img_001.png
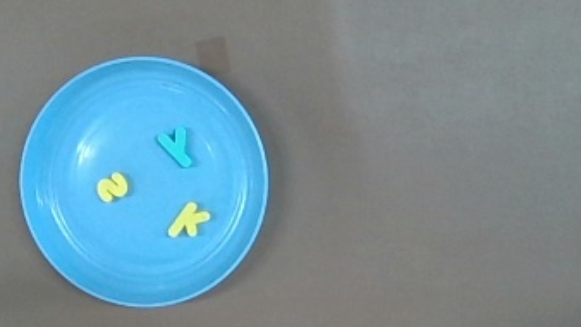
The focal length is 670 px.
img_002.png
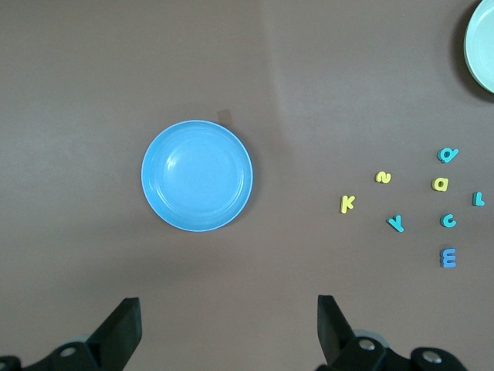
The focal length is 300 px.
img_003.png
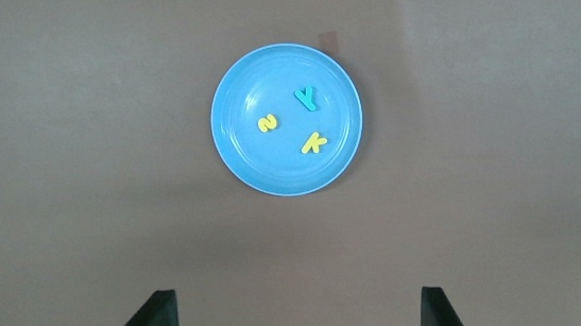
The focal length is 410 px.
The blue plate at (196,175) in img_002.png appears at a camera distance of 55.0 centimeters.
